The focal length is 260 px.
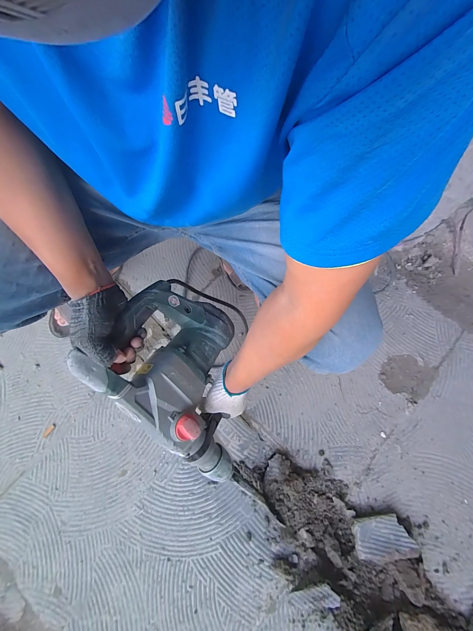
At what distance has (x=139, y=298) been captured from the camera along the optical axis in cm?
41.2

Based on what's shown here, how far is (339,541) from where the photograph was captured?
0.60 metres

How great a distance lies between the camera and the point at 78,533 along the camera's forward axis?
58.7 cm

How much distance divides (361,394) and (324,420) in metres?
0.12

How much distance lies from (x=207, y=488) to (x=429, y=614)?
1.650 ft

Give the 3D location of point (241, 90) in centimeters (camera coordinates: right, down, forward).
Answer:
(0.3, -12.8, 14.9)

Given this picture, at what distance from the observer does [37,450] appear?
634 millimetres

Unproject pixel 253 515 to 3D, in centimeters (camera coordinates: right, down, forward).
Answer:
(3.9, 45.4, 59.5)

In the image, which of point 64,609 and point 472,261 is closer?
point 64,609

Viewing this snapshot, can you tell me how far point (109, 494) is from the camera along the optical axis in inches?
23.93

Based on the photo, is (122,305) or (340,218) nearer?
(340,218)

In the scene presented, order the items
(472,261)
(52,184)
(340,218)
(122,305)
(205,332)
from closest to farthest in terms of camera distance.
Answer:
1. (340,218)
2. (52,184)
3. (122,305)
4. (205,332)
5. (472,261)

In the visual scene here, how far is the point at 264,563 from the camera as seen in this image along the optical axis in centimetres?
56.8

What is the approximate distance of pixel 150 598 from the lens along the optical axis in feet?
1.82

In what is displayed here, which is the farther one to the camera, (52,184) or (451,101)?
(52,184)

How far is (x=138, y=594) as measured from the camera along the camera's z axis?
0.56 metres

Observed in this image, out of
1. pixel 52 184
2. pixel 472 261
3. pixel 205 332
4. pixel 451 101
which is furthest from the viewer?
pixel 472 261

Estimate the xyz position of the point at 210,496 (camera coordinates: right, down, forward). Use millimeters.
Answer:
(-60, 421, 608)

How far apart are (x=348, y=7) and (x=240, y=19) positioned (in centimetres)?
5.1

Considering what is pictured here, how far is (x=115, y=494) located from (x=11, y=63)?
73.9cm

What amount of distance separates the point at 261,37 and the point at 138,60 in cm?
8.0

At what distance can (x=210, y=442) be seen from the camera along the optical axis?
470mm

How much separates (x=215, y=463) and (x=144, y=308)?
301mm
